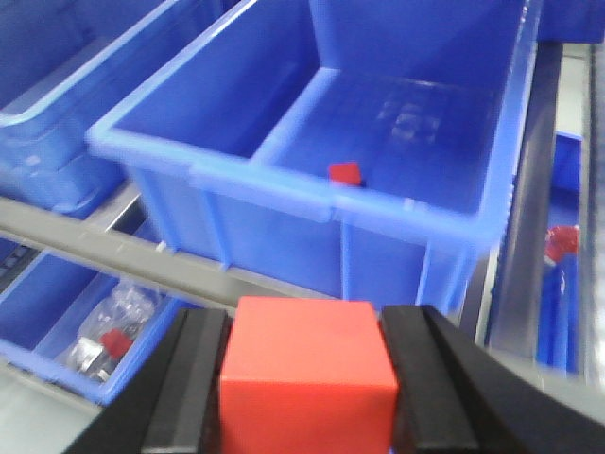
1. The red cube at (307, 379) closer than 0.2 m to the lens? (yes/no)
yes
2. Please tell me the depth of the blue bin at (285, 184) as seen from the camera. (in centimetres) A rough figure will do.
35 cm
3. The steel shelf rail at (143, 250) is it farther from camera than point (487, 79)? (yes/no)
no
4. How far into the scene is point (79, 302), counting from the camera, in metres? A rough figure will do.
1.11 m
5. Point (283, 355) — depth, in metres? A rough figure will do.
0.09 m
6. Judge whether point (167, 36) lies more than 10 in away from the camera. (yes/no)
yes
